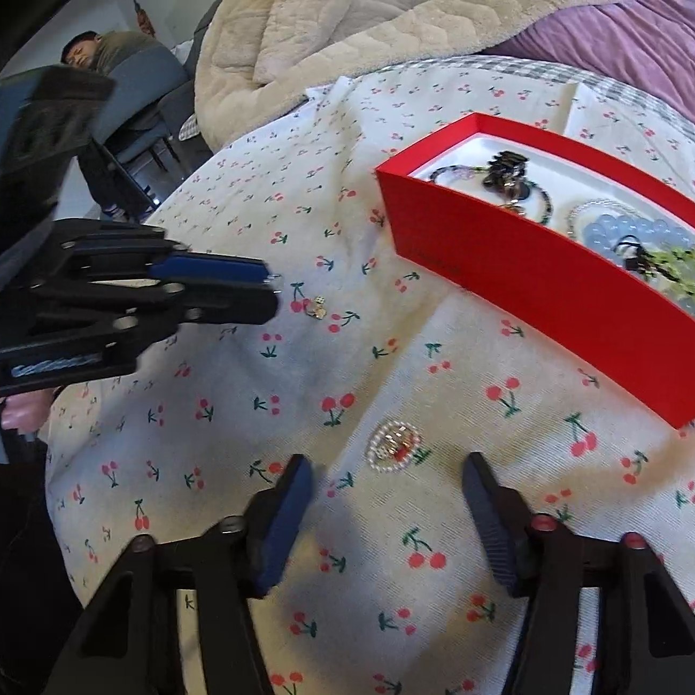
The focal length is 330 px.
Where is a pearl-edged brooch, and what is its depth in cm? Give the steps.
Pixel: (395, 445)
Edge pixels: (380, 470), (404, 423)
Span in the image = sqrt((404 - 380)**2 + (470 - 423)**2) = 53 px
True span ~ 2.1 cm
Distance from the camera = focal length * true span / span in the image = 330 * 2.1 / 53 = 13.1 cm
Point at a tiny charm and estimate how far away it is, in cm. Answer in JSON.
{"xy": [315, 309], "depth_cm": 16.3}
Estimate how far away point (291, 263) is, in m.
0.18
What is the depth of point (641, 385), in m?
0.11
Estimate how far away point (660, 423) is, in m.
0.11
